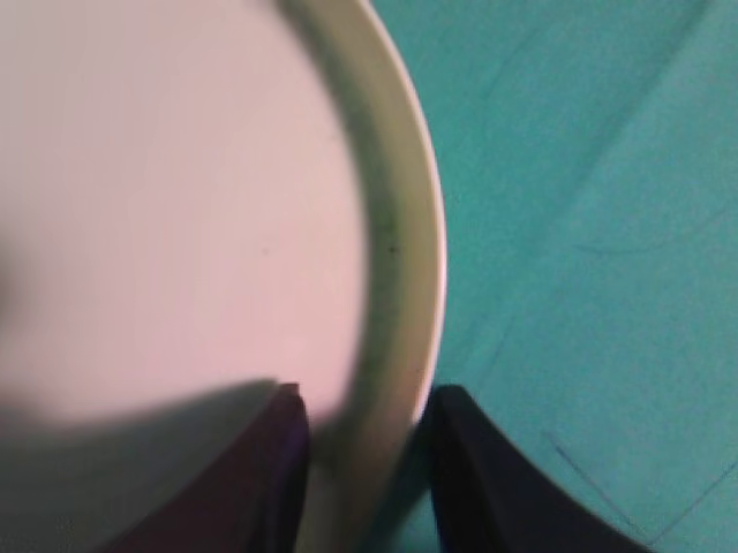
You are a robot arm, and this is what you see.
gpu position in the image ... no gpu visible
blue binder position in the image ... no blue binder in this image
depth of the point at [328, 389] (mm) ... 114
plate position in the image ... [173, 207]
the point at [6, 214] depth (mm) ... 101
